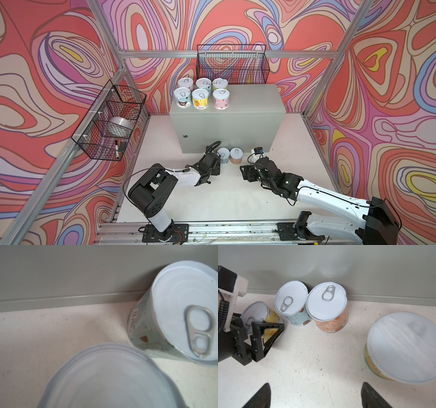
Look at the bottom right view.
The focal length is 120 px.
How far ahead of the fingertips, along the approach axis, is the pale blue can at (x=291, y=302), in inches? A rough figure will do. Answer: 6 inches.
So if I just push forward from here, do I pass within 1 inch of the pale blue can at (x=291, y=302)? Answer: No.
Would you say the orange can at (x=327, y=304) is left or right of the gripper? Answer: Right.
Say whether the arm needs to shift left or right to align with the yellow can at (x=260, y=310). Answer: Left.
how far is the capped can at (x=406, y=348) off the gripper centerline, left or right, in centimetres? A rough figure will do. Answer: 10 centimetres right.
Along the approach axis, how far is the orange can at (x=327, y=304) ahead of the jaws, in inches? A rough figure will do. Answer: 5 inches.
